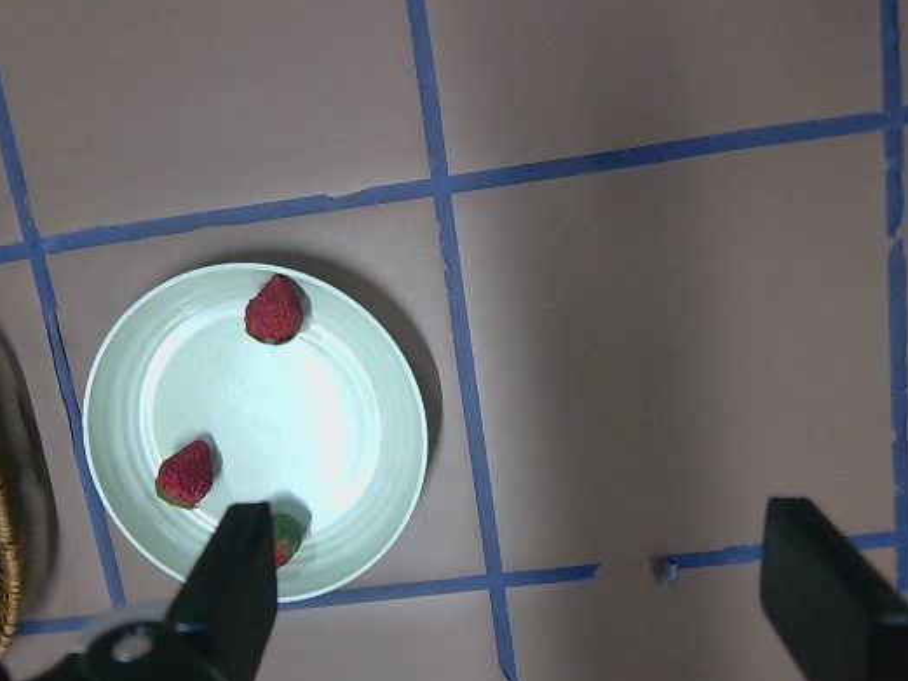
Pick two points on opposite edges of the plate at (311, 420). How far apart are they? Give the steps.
Actual span ≈ 19.4 cm
Opposite edges: (85, 393), (423, 463)
Span in pixels = √((423 − 85)² + (463 − 393)²) = 345 px
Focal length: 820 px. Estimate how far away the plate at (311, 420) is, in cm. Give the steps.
Depth = focal length × actual span ÷ span in pixels = 820 × 19.4 ÷ 345 = 46.1 cm
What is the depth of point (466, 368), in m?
0.466
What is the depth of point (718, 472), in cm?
47.0
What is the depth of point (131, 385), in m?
0.468
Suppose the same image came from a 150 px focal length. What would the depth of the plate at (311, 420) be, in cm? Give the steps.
Depth = focal length × actual span ÷ span in pixels = 150 × 19.4 ÷ 345 = 8.4 cm
